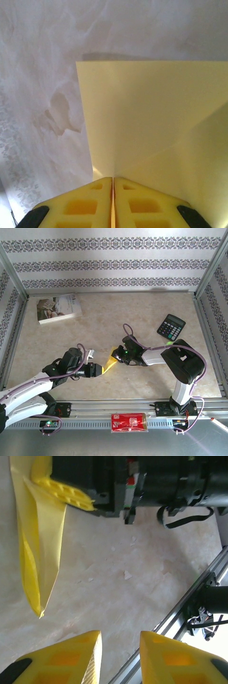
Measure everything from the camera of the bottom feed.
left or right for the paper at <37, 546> left
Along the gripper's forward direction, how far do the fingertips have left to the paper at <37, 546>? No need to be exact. approx. 9 centimeters
